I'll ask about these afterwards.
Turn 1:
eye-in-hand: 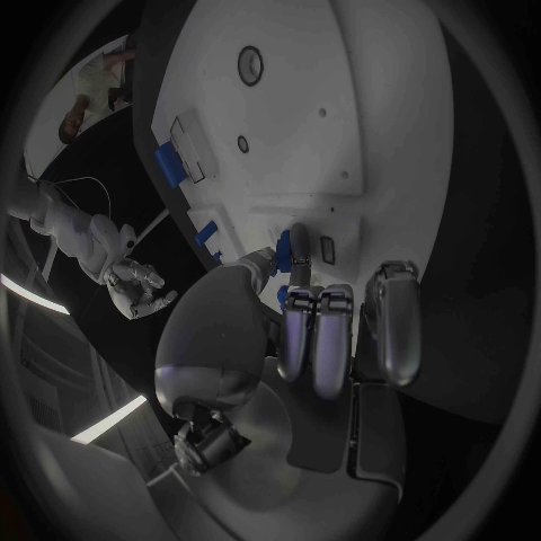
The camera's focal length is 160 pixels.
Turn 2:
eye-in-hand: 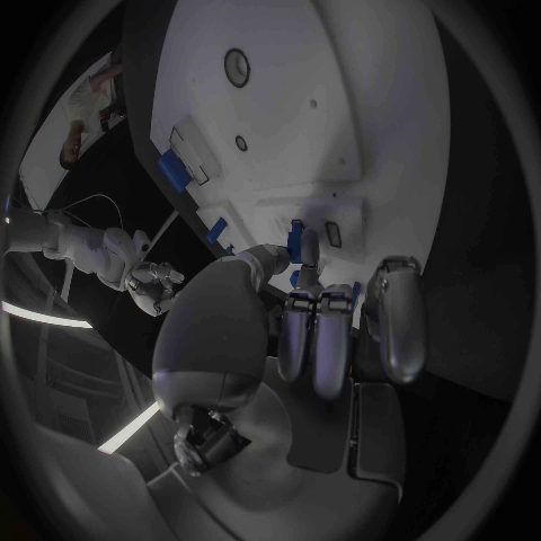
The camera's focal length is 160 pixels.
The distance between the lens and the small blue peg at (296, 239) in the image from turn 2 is 13.9 cm.
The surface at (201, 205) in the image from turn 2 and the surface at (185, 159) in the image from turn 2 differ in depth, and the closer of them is the surface at (185, 159) in the image from turn 2.
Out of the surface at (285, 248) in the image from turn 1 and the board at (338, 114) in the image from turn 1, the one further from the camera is the surface at (285, 248) in the image from turn 1.
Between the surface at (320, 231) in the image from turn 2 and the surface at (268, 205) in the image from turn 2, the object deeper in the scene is the surface at (268, 205) in the image from turn 2.
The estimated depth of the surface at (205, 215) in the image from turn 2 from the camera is 29.0 cm.
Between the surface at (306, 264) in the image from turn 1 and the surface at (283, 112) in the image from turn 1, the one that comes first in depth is the surface at (283, 112) in the image from turn 1.
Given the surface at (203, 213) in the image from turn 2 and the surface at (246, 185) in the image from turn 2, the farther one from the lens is the surface at (203, 213) in the image from turn 2.
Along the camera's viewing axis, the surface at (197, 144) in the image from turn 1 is 13.9 cm out.
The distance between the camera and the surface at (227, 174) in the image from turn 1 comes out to 16.2 cm.
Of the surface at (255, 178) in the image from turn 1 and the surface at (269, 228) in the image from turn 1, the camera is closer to the surface at (255, 178) in the image from turn 1.
